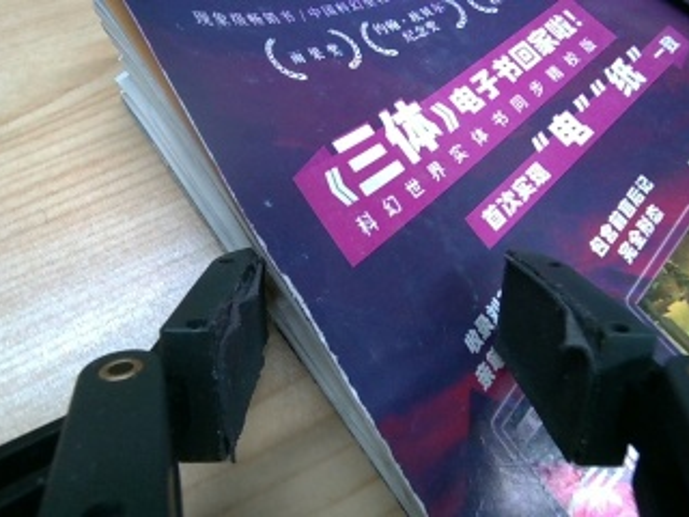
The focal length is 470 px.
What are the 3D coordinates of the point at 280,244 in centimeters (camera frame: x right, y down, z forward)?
(-1.2, -0.3, 9.1)

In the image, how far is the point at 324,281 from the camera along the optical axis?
91mm

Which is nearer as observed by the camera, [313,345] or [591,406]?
[591,406]

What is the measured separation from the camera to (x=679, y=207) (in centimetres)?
11.7

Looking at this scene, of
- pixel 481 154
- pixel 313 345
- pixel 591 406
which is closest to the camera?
pixel 591 406

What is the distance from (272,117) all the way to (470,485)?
0.272 ft

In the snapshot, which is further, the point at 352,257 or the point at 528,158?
the point at 528,158

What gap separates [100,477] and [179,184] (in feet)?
0.279

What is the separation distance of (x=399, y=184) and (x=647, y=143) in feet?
0.248

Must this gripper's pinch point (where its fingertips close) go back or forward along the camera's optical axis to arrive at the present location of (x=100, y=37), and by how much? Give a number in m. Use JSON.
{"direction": "forward", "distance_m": 0.022}

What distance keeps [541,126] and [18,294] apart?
13.3cm

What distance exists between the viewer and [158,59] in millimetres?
96

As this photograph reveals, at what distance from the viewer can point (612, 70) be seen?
0.140 m

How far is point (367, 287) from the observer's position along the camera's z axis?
94 millimetres

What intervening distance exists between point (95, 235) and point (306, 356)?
60 mm

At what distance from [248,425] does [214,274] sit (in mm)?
37

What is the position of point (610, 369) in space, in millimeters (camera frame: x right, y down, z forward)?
(37, 15, 65)

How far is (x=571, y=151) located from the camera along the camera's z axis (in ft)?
0.396

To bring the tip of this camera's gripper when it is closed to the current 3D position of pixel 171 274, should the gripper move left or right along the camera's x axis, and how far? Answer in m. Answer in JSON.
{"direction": "left", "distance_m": 0.049}

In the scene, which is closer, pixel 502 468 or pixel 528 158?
pixel 502 468

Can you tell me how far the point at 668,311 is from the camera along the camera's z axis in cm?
10.3

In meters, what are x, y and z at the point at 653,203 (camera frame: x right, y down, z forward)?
(0.077, -0.014, 0.117)

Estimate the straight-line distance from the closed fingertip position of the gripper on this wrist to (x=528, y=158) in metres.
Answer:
0.050

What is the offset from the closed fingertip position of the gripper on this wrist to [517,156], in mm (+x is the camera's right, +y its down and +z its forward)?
(35, -33, 2)

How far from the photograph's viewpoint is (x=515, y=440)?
88 millimetres

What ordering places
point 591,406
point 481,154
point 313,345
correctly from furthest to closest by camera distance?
point 481,154 → point 313,345 → point 591,406

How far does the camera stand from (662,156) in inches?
4.96
